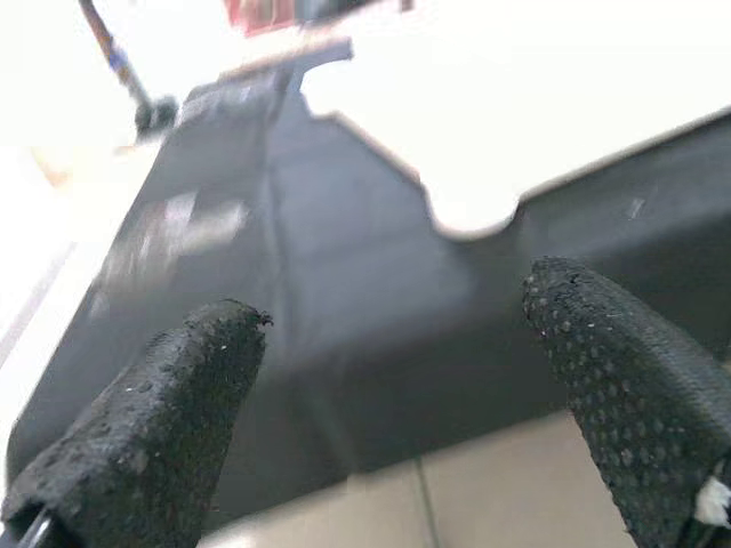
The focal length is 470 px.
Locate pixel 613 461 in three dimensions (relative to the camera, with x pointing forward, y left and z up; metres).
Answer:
(0.071, -0.038, -0.029)

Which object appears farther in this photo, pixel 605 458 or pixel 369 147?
pixel 369 147

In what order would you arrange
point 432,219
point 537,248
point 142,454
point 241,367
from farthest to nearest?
1. point 432,219
2. point 537,248
3. point 241,367
4. point 142,454

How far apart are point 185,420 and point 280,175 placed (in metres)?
0.391

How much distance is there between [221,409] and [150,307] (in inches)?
10.83

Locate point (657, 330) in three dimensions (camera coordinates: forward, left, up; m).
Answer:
(0.069, -0.044, -0.009)

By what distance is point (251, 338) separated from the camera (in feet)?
0.306

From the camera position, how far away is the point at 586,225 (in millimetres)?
271

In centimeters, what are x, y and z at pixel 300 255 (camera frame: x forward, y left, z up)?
(32.6, 4.5, 1.2)

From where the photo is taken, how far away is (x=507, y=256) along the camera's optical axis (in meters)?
0.272

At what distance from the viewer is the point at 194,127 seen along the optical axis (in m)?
0.628

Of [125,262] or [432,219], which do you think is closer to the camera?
[432,219]

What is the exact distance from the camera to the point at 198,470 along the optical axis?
2.75 inches

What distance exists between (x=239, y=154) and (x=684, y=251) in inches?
16.46

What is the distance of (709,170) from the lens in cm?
27.9

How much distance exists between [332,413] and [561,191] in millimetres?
201

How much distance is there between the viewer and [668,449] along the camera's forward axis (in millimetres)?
61

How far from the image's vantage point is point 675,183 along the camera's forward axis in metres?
0.278

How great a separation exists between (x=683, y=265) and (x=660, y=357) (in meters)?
0.239

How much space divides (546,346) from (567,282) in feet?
0.047

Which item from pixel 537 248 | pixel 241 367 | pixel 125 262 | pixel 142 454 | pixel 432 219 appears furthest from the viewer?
pixel 125 262

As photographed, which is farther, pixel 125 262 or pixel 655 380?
pixel 125 262

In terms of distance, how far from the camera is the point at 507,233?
0.282m
